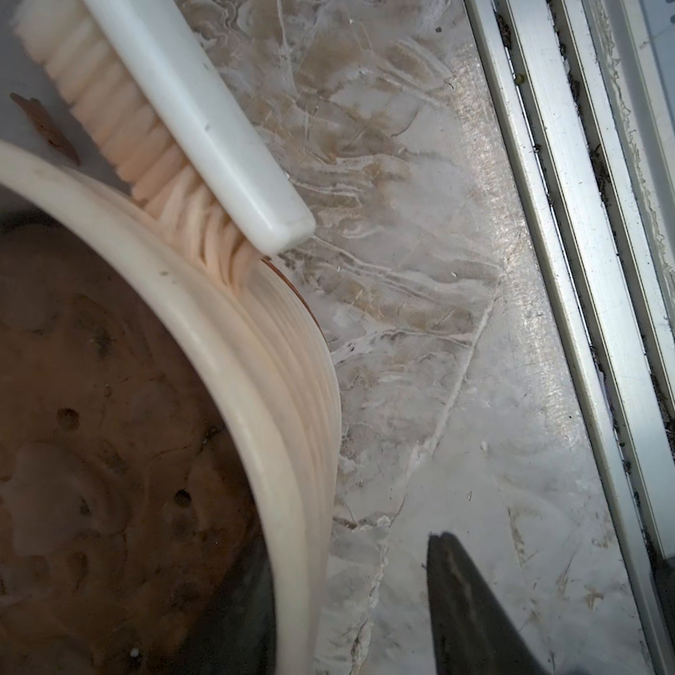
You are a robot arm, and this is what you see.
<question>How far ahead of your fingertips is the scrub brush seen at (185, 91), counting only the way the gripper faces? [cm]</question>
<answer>Approximately 4 cm</answer>
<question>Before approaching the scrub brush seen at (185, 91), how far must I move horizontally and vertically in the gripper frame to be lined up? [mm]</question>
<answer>Left by 37 mm, up by 89 mm</answer>
